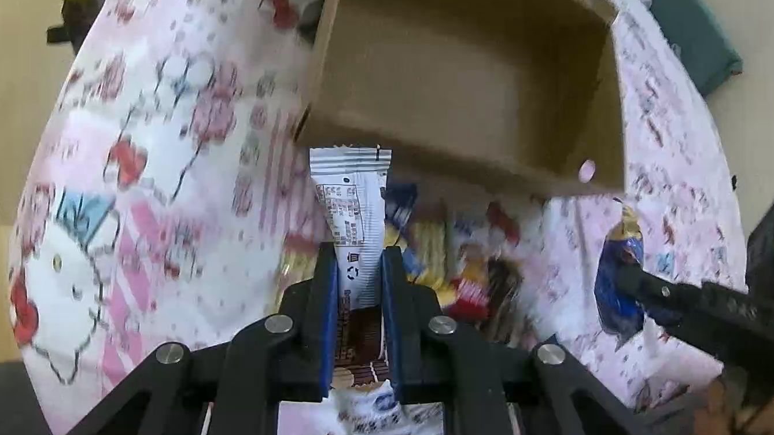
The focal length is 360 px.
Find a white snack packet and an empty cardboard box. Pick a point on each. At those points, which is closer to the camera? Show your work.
White snack packet: at (352, 210), depth ≈ 11.9 cm
Empty cardboard box: at (471, 37), depth ≈ 34.8 cm
Comparison: 11.9 < 34.8
Closer to the camera: white snack packet
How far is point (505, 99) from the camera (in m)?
0.347
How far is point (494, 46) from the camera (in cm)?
35.5
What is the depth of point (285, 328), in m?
0.078
